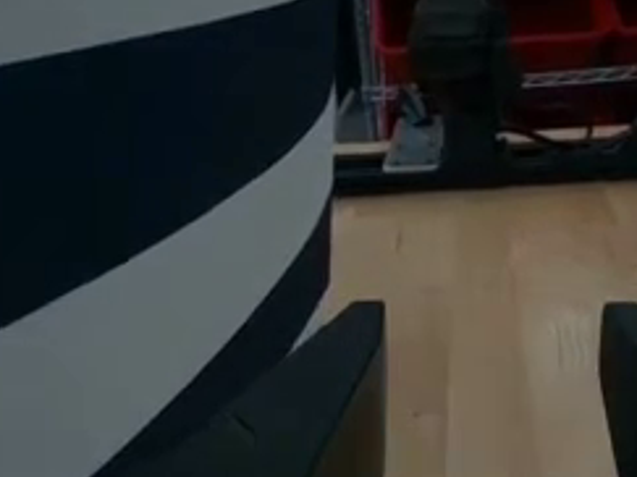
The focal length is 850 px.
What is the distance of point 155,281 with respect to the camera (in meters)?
0.30

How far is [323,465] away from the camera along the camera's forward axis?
67mm

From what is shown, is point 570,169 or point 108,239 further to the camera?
point 570,169

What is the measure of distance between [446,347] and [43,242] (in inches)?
12.03

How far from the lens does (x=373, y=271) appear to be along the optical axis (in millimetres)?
614

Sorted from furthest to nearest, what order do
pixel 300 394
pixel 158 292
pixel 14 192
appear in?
pixel 158 292 → pixel 14 192 → pixel 300 394

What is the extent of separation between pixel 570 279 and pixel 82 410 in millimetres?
375

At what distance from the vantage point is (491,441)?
0.40 m

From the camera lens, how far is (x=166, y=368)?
323mm

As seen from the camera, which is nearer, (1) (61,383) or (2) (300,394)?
(2) (300,394)

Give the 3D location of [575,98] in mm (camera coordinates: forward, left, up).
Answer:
(1948, -610, 333)

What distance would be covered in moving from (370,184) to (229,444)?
716 millimetres

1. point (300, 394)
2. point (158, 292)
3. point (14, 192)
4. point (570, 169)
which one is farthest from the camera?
point (570, 169)

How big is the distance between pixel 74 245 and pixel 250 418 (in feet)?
0.62

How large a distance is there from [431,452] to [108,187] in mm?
219

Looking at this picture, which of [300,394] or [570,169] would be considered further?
[570,169]

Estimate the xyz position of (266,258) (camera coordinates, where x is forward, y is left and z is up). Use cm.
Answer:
(40.2, 2.3, -0.9)

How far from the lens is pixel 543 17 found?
2.02m

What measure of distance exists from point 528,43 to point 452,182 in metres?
1.26

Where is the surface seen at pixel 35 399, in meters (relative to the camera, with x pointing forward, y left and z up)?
(0.253, 0.079, -0.045)

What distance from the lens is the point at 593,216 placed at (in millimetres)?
659

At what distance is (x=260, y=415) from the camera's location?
0.07 meters

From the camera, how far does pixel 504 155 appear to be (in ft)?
2.47
